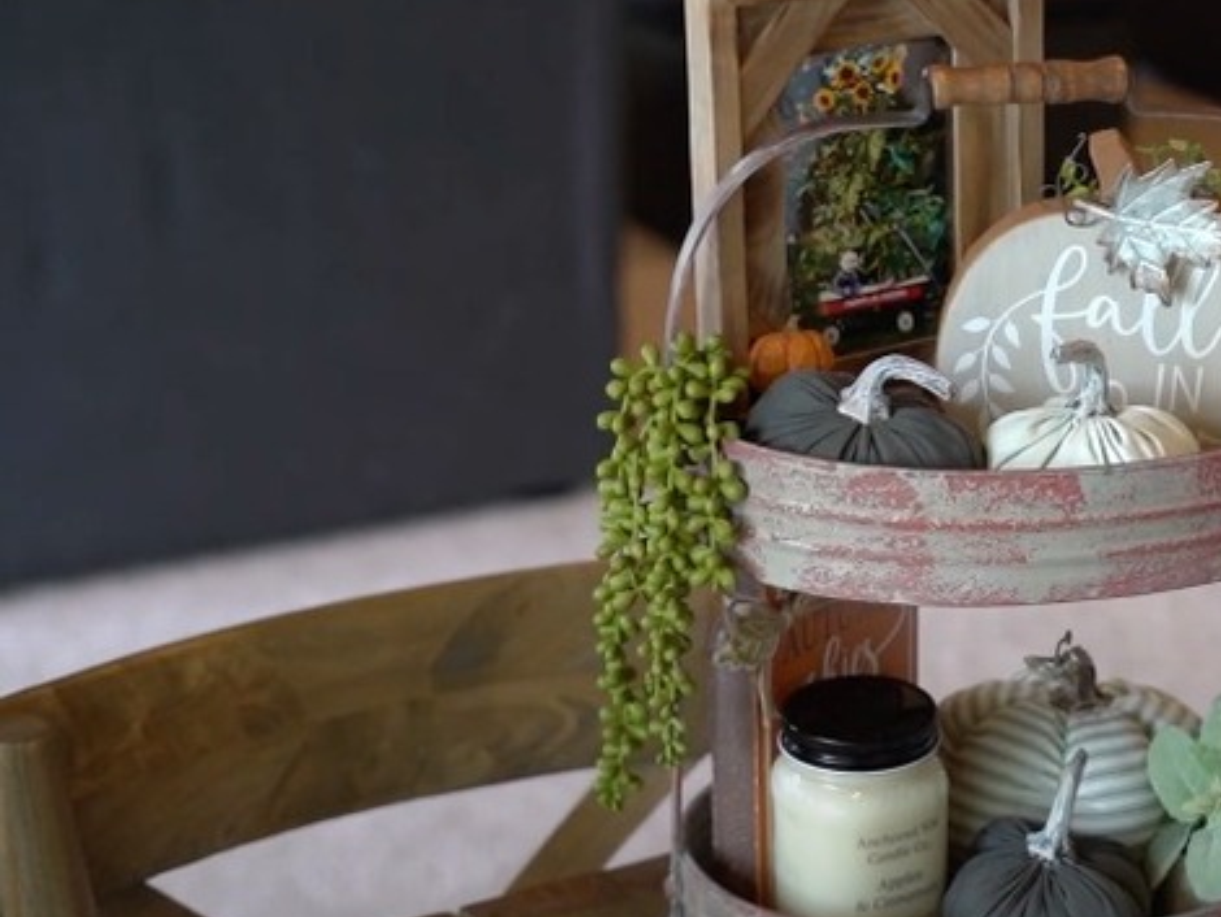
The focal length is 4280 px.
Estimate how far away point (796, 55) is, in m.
2.084
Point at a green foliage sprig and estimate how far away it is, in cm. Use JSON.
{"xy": [658, 541], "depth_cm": 205.5}
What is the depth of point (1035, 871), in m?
2.140
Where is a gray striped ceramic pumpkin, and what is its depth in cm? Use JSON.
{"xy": [1043, 744], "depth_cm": 219.9}
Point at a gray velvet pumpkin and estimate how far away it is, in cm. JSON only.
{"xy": [866, 416], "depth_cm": 204.0}
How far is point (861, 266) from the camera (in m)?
2.155
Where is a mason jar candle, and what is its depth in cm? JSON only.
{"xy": [858, 806], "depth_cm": 211.2}
